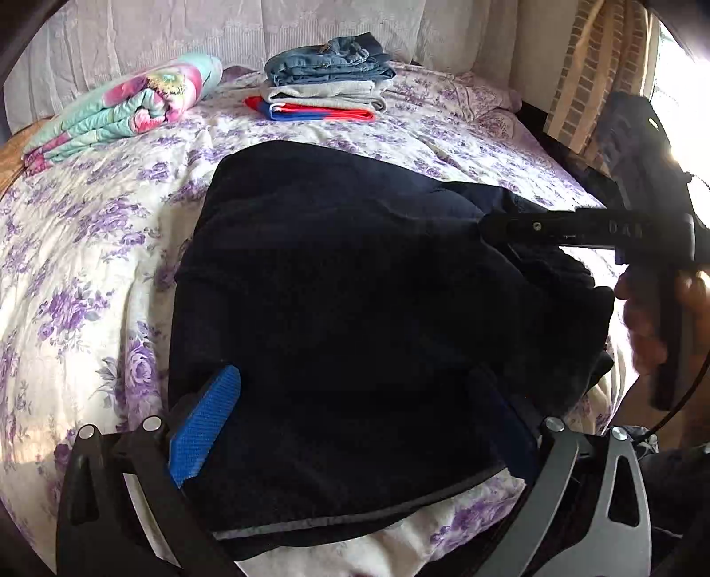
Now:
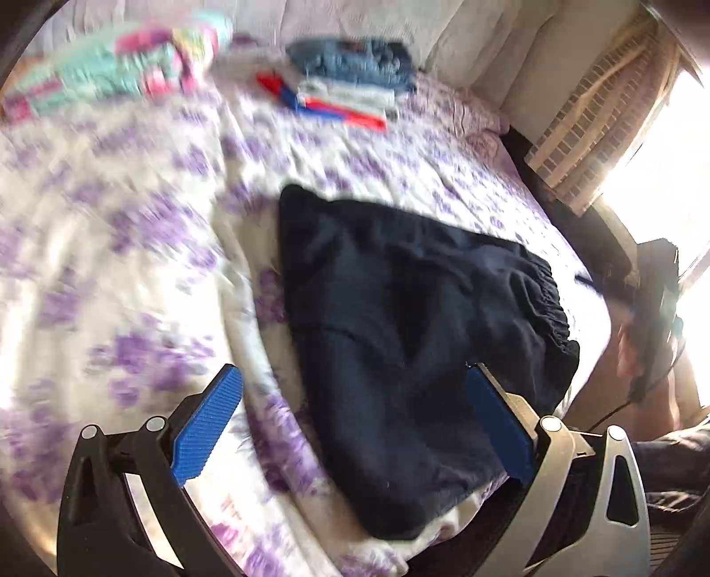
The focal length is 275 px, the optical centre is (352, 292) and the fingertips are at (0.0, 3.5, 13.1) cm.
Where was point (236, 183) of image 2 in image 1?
[186, 181]
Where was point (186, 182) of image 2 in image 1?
[141, 187]
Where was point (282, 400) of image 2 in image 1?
[142, 347]
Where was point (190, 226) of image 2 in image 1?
[131, 217]
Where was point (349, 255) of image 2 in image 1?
[258, 204]
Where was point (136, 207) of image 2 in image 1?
[97, 210]
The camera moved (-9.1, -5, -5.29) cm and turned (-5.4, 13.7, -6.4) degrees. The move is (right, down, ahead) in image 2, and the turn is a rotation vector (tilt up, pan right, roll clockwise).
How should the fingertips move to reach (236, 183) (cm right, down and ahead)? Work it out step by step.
In image 1: (186, 181)
Lens distortion: too large to triangulate
Depth by eye ≈ 21.6 cm
Right of the camera ≈ -10.4 cm
Down from the camera ≈ -9.8 cm
From the fingertips = (right, down, depth) − fingertips = (-10.4, -9.8, 21.6) − (0.0, 3.5, 13.1) = (-10.4, -13.3, 8.5) cm
Would the fingertips close on that exact spot? no
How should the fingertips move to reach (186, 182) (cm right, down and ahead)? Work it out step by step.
In image 1: (141, 187)
Lens distortion: too large to triangulate
Depth by eye ≈ 18.3 cm
Right of the camera ≈ -13.8 cm
Down from the camera ≈ -9.1 cm
From the fingertips = (right, down, depth) − fingertips = (-13.8, -9.1, 18.3) − (0.0, 3.5, 13.1) = (-13.8, -12.6, 5.2) cm
Would the fingertips close on that exact spot? no
